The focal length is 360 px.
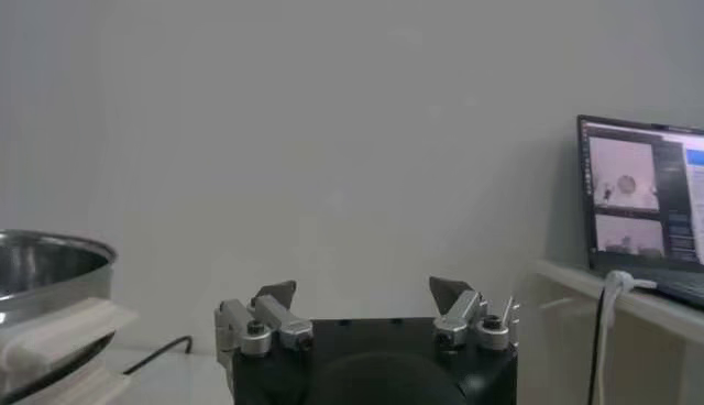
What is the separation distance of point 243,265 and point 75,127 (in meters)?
0.348

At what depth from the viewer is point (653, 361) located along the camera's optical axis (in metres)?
0.463

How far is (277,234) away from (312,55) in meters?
0.295

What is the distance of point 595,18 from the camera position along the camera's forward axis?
0.580 m

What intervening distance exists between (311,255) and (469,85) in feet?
1.251

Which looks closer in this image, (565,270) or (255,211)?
(565,270)

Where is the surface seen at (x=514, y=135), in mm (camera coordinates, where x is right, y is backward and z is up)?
(265, -599, 121)

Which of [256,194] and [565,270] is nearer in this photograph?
[565,270]

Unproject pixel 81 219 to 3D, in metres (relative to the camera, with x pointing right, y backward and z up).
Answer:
(-0.453, -0.596, -0.017)

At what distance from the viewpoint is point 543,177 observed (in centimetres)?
60.9

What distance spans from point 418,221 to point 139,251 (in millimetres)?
471

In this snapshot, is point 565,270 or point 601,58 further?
point 601,58

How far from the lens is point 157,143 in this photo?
1.916 feet

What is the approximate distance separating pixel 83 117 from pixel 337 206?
0.431 metres

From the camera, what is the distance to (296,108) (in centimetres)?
58.3

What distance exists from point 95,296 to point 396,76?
0.493 m

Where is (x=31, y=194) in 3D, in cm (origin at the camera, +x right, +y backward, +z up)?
(-52.9, -58.7, 2.4)

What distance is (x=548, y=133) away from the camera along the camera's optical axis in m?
0.600

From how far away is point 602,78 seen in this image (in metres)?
0.592

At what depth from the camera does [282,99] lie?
58.1 cm

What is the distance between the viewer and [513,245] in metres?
0.621
